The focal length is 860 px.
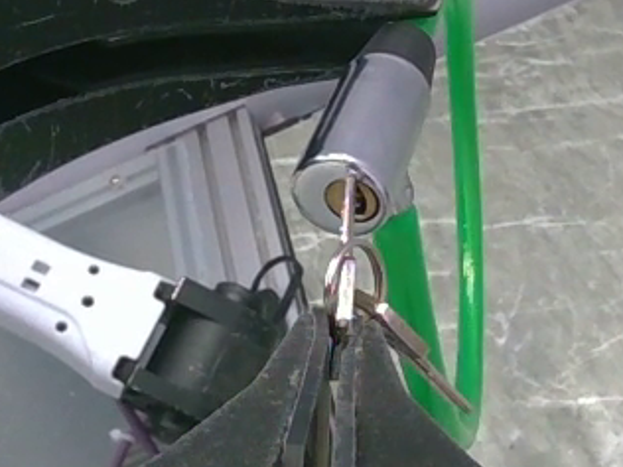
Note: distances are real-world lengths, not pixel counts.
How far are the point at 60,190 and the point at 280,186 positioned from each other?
0.690 ft

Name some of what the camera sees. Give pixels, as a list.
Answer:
- silver key (340,278)

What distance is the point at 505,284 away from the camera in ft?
1.88

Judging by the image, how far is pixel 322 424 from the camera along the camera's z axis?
9.8 centimetres

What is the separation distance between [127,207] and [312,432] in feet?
2.21

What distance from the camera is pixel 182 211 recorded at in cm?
71.6

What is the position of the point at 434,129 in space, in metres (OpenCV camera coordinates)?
(0.098, -0.082, 0.668)

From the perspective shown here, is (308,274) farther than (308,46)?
Yes

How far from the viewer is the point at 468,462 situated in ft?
0.27

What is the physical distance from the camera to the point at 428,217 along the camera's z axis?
625 millimetres

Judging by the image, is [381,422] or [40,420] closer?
[381,422]

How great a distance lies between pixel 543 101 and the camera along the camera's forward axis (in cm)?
64.5

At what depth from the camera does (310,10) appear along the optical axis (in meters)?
0.20

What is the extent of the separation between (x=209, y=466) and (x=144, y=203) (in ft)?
2.22

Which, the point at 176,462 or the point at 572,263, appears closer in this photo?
the point at 176,462

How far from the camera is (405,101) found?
0.19m

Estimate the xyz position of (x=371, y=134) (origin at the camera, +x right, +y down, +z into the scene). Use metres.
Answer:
(0.013, -0.020, 0.177)

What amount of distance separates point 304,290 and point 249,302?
0.15m
